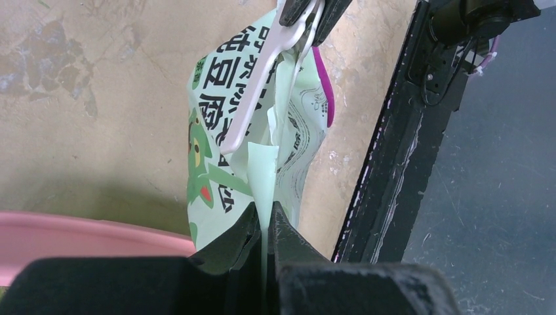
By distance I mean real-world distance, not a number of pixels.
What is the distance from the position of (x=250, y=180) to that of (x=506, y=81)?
0.565 meters

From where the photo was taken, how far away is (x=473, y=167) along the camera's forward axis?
1.555ft

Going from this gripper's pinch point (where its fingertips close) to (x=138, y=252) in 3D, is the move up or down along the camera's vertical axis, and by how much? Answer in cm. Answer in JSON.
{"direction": "down", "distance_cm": 6.2}

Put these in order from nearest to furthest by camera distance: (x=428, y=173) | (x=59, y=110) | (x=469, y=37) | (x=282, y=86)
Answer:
1. (x=282, y=86)
2. (x=59, y=110)
3. (x=469, y=37)
4. (x=428, y=173)

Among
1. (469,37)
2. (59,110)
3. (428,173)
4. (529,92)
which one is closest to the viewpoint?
(59,110)

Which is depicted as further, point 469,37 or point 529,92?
point 529,92

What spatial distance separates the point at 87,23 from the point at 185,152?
18.9 cm

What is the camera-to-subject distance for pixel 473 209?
0.478 metres

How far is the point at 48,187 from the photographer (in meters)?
0.330

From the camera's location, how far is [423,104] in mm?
446

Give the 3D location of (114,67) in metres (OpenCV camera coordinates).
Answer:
(-0.205, -0.113, 0.342)

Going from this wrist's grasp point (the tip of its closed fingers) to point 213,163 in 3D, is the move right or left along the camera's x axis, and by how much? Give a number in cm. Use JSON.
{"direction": "left", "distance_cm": 3.9}

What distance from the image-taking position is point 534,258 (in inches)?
20.31

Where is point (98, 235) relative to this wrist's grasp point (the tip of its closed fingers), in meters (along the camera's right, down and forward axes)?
(-0.168, 0.047, 0.118)

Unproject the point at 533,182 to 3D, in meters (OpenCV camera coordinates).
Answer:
(0.457, 0.041, 0.507)

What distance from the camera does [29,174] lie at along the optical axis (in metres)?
0.325

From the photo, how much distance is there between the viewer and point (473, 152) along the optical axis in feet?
1.550

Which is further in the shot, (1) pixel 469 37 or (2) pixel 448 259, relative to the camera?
(2) pixel 448 259

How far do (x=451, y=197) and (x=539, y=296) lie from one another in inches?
11.17

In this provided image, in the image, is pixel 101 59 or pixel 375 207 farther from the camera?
pixel 375 207

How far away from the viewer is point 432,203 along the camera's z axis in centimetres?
45.6

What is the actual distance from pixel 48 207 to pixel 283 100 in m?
0.351

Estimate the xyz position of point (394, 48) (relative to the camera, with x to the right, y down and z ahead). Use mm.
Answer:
(175, -173, 436)

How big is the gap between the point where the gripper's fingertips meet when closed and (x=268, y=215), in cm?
3.5

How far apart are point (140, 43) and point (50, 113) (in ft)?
0.437

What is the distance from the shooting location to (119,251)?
10.10 inches

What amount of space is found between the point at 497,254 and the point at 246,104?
57.1cm
